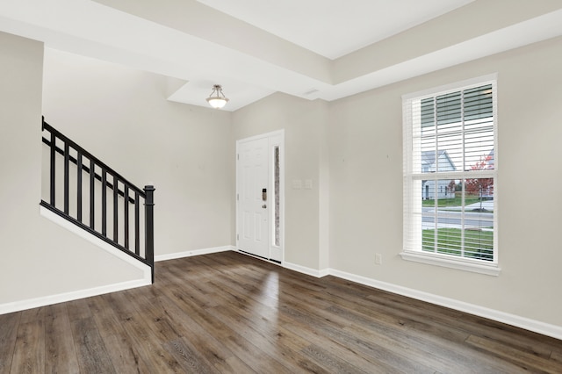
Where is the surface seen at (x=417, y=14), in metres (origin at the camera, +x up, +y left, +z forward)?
(1.57, -1.24, 2.79)

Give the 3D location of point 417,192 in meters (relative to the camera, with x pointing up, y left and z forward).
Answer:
(-0.07, -1.56, 3.51)

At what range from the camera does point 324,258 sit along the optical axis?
433 centimetres

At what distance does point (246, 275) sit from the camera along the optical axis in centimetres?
433

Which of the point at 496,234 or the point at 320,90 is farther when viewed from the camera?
the point at 320,90

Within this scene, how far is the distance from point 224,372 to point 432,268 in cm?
240

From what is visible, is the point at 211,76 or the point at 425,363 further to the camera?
the point at 211,76

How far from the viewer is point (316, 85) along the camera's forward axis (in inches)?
147

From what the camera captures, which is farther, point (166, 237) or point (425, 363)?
point (166, 237)

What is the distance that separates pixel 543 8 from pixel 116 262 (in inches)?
185

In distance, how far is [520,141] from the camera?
2738 millimetres

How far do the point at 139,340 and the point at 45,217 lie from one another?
68.9 inches

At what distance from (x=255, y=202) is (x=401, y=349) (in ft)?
11.5

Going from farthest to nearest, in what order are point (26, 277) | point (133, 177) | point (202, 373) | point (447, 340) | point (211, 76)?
point (133, 177), point (211, 76), point (26, 277), point (447, 340), point (202, 373)

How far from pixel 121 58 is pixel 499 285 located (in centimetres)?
440

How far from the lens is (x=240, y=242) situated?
581 cm

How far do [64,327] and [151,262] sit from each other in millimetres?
1268

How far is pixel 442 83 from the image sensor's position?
3.23 m

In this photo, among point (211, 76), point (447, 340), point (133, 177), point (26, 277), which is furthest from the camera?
point (133, 177)

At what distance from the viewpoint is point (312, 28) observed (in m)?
3.04

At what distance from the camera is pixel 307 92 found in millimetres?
4000

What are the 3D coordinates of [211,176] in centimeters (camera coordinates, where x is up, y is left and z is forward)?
(21, 131, 577)

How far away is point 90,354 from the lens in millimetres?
2285
